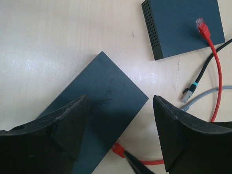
The dark flat switch @ <101, 105> is positioned to the gripper's left.
For the fingertips to be even with the dark flat switch @ <101, 105>, the arm must advance 2 cm.
